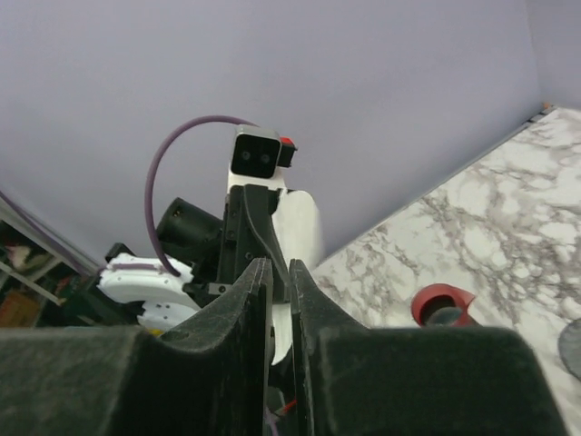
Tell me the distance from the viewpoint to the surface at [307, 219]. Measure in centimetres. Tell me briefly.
About 30.0 cm from the camera.
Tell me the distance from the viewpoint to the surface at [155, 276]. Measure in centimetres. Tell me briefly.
About 48.4 cm from the camera.
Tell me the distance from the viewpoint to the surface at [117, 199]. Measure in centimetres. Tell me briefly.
About 70.3 cm from the camera.
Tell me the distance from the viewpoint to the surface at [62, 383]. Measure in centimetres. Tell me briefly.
About 3.0 cm from the camera.
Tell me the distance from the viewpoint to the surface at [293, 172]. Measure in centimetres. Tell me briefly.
About 77.5 cm from the camera.
